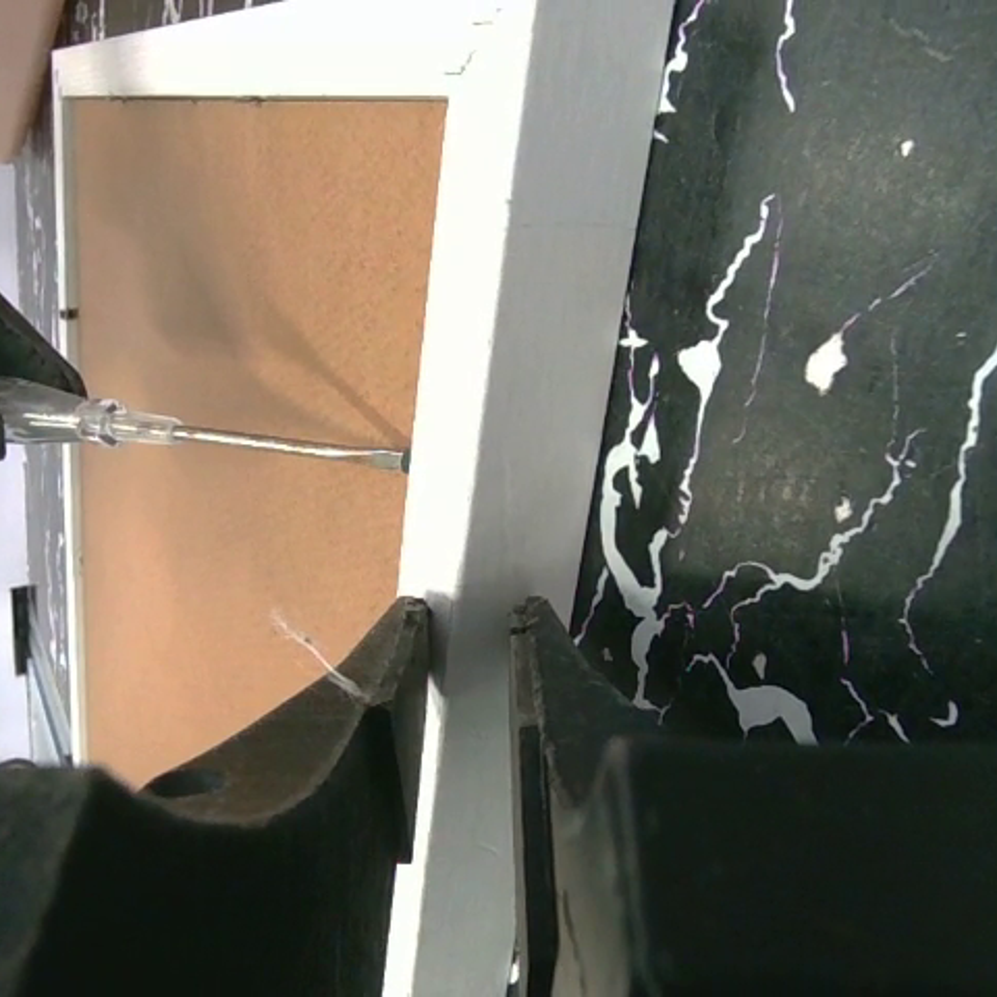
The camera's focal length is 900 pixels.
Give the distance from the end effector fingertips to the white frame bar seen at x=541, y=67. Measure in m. 0.083 meters
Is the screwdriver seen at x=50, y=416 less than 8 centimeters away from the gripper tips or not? no
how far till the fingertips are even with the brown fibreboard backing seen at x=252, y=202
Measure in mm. 121 millimeters
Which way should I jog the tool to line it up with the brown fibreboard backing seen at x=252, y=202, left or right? left
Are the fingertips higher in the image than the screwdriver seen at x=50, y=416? no
